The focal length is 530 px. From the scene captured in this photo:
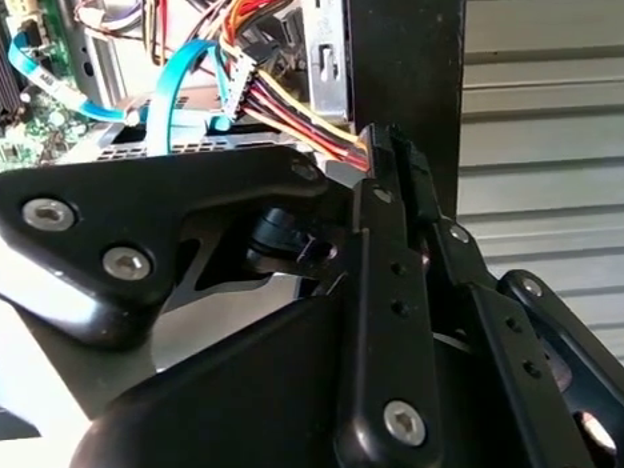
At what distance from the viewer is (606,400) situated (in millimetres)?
97

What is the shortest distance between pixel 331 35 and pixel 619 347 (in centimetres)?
43.7

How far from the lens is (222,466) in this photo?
5.9 cm

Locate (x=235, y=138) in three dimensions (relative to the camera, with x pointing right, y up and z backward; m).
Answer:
(-0.036, 0.046, -0.251)

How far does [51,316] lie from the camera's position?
0.236ft

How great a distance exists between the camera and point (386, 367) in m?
0.073

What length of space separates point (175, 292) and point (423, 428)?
0.051 m

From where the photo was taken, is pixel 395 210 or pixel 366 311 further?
pixel 395 210

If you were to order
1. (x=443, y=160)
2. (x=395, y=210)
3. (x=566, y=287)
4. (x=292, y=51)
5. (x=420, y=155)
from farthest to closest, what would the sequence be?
(x=566, y=287)
(x=292, y=51)
(x=443, y=160)
(x=420, y=155)
(x=395, y=210)

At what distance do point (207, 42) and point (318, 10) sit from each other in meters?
0.052

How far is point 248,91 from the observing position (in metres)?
0.158

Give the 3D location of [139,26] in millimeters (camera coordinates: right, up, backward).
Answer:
(-94, 114, -288)

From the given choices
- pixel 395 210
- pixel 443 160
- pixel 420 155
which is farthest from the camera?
pixel 443 160

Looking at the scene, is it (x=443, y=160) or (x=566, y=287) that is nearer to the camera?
(x=443, y=160)

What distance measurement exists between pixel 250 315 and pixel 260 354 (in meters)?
0.031

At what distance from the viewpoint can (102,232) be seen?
0.077 metres

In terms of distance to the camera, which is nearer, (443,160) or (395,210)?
(395,210)

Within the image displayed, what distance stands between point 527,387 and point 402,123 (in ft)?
0.346

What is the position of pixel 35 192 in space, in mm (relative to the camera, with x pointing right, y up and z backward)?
(-39, 6, -77)

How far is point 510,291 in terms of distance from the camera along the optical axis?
12.0cm

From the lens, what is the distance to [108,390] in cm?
7.1

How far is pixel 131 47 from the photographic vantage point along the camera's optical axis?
0.315 m
